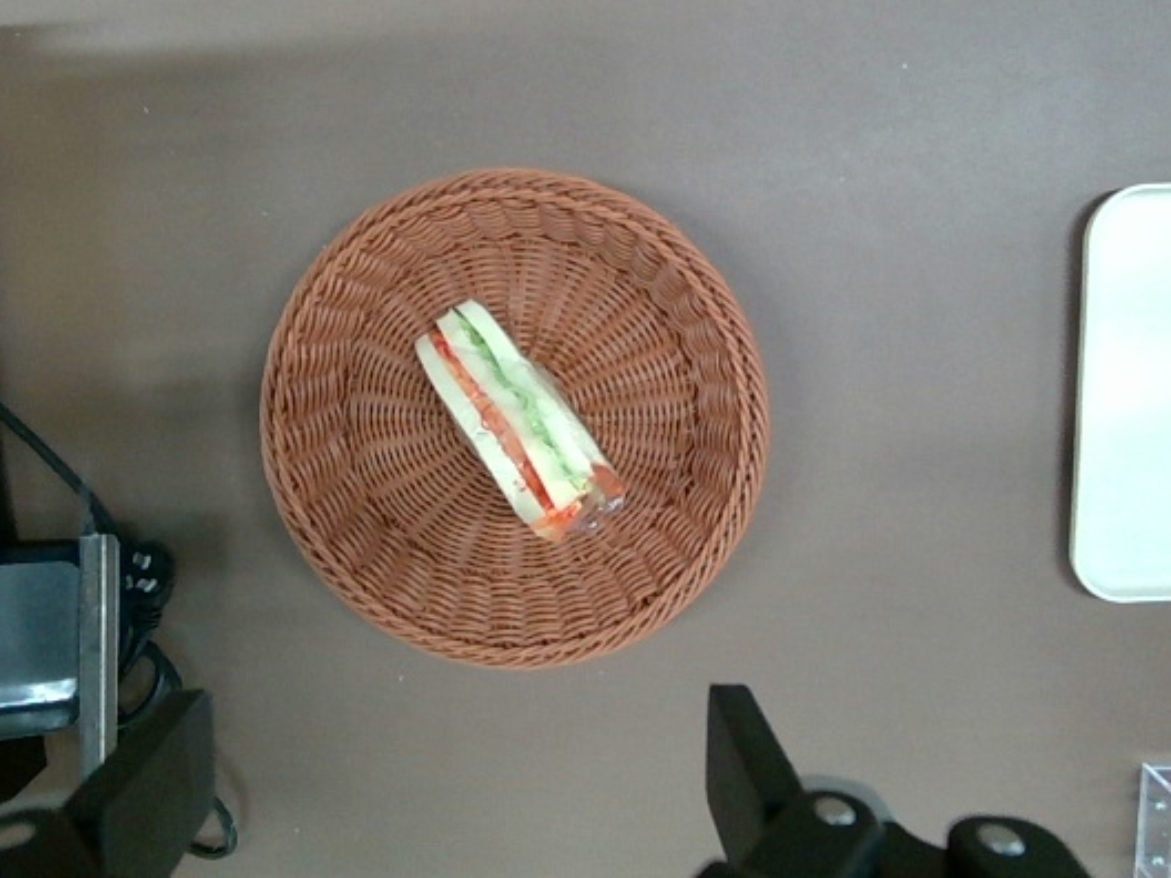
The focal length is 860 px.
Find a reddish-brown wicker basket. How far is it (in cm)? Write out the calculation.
Location: (593, 280)
Edges: (335, 241), (692, 598)
Apparent span = sqrt((692 - 335)^2 + (598 - 241)^2) = 505 px
Real span ≈ 29.1 cm
Depth = focal length * real span / apparent span = 860 * 29.1 / 505 = 49.6 cm
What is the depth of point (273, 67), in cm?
52.0
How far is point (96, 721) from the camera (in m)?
0.49
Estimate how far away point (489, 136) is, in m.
0.52
